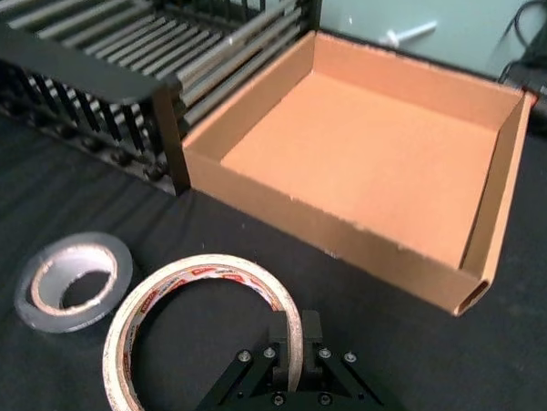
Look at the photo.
Judging by eye, the spot at pixel (397, 205) is 26cm from the camera.
The spot at pixel (196, 338) is at a depth of 20cm.
The camera is separated from the spot at pixel (167, 92) by 21cm.
The spot at pixel (387, 335) is at a depth of 20cm.
The range from the camera to the spot at pixel (226, 57) is 26cm.
The distance from the camera to the spot at pixel (274, 36) is 31cm.
From where the picture was taken, the spot at pixel (116, 22) is about 39cm away.
